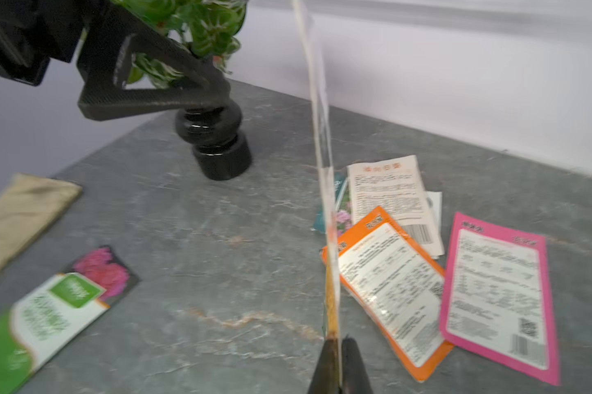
estimated width of the orange-backed packet at (x=392, y=276): 11 centimeters
